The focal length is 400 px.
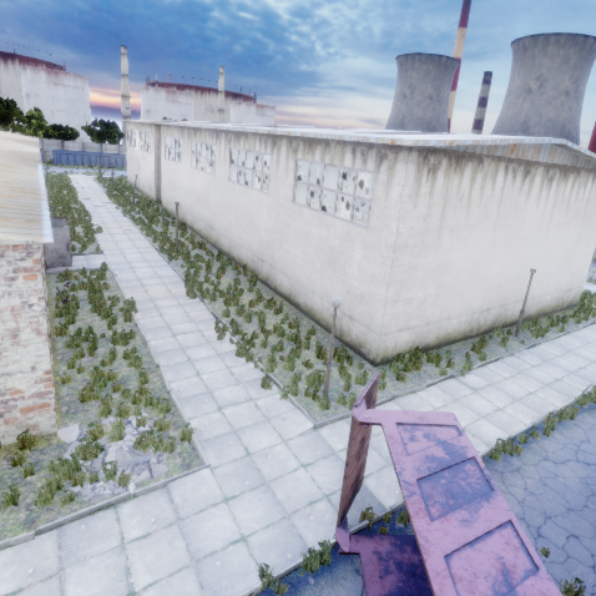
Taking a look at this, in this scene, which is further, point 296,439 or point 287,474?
point 296,439

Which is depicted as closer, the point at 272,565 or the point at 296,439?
the point at 272,565

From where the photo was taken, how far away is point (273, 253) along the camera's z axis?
2082 cm

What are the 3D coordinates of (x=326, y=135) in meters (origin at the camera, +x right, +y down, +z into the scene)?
(1.12, -6.36, 14.96)

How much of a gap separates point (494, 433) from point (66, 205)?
3895 cm

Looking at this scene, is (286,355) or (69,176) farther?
(69,176)

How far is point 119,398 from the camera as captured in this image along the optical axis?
40.8ft

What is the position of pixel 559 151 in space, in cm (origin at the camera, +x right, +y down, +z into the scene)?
(1170, -656, 1639)

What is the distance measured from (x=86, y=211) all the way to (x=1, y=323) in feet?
90.7

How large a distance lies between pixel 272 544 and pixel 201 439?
3.49 meters

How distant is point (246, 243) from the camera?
23.7 m

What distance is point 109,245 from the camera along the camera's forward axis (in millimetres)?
26936

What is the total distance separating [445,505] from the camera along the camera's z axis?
221 inches

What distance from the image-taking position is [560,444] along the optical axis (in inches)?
456

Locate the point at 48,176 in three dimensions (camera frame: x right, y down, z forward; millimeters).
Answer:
(-30896, -15395, 51396)

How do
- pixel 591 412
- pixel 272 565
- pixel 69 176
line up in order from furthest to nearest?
pixel 69 176
pixel 591 412
pixel 272 565

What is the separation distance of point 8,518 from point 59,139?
267 ft

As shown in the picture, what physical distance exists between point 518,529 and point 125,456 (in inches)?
333

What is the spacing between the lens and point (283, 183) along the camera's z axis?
19.0 meters

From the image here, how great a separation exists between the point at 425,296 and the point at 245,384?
737 cm

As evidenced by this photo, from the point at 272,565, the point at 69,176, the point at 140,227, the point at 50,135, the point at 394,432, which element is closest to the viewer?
the point at 394,432

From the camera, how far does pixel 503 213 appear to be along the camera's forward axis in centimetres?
1580

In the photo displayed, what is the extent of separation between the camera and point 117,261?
24.0m
